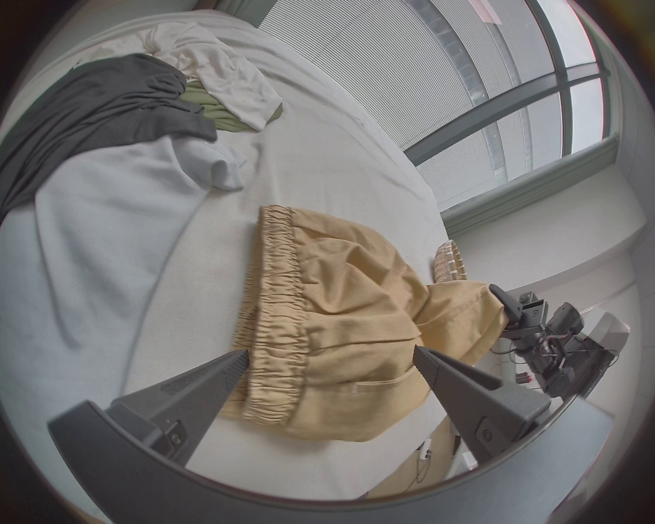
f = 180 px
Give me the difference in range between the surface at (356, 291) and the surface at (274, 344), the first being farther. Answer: 0.043m more distance.
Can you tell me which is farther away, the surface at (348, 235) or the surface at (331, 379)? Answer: The surface at (348, 235) is more distant.
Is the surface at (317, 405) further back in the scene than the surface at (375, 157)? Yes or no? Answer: No
